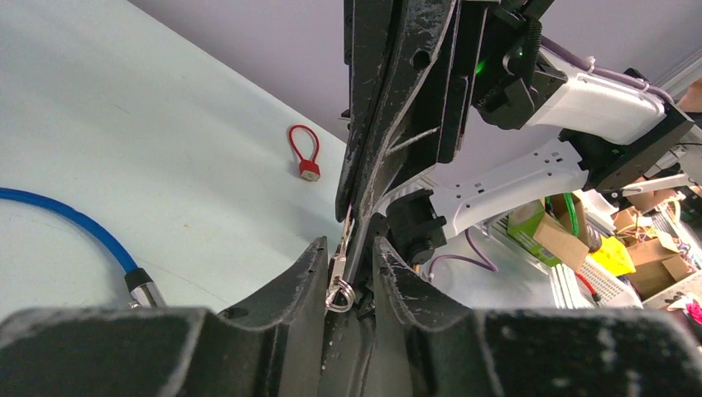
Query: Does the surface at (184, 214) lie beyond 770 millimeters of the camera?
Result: no
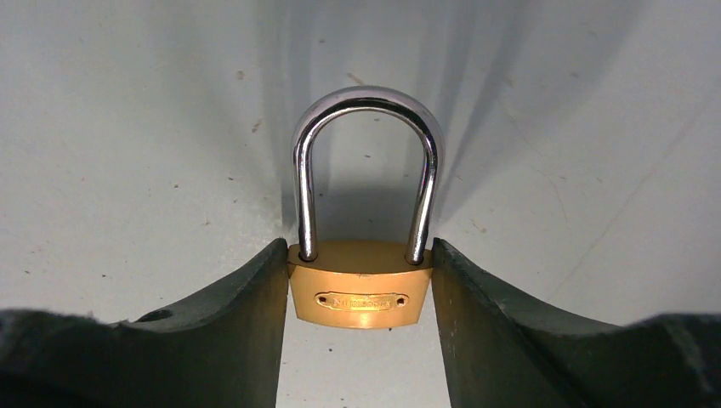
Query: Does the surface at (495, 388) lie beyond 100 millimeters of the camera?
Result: no
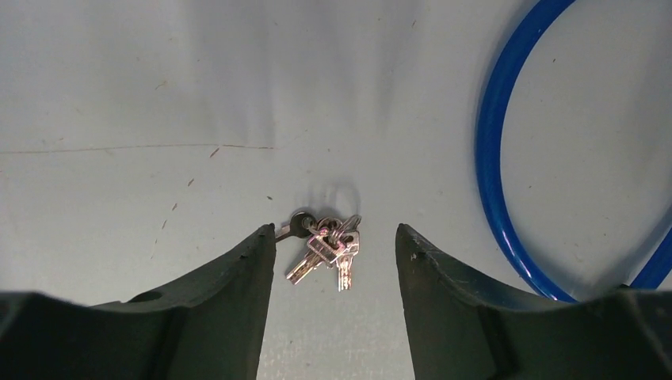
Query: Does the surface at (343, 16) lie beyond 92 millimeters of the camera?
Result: yes
